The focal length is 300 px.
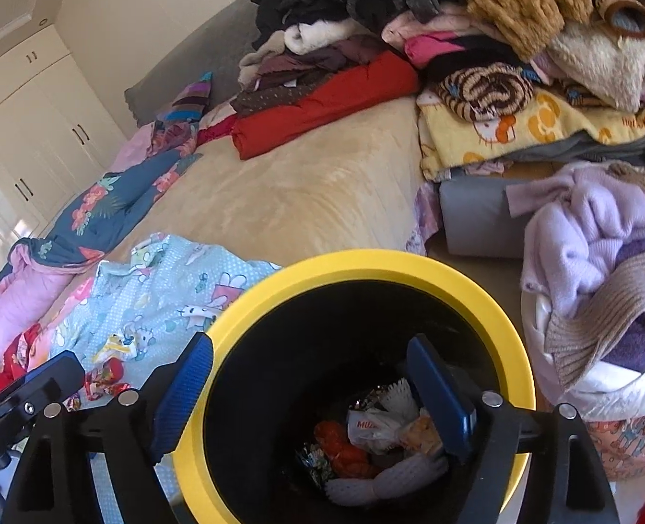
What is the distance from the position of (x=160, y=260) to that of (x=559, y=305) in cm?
68.2

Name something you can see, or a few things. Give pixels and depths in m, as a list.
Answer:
- beige cover (303, 196): 0.456 m

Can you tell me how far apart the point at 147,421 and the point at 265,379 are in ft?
0.76

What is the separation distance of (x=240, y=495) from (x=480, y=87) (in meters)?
0.73

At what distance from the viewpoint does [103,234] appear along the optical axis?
802 mm

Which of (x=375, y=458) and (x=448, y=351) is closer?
(x=448, y=351)

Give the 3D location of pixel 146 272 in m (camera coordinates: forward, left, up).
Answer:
(0.494, 0.337, -0.020)

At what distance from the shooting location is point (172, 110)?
1.36 m

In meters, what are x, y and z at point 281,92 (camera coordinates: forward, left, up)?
(0.697, 0.106, 0.460)

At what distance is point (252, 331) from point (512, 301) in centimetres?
59.7

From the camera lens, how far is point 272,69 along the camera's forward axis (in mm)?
686

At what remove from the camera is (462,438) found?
0.208 ft

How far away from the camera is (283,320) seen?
0.28 meters

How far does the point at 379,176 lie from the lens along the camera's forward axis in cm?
52.3

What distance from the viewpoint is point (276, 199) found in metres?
0.49

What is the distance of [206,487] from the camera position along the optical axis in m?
0.16

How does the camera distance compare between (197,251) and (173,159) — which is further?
(173,159)

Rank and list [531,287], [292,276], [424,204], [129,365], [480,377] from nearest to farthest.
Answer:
[480,377] → [292,276] → [531,287] → [129,365] → [424,204]
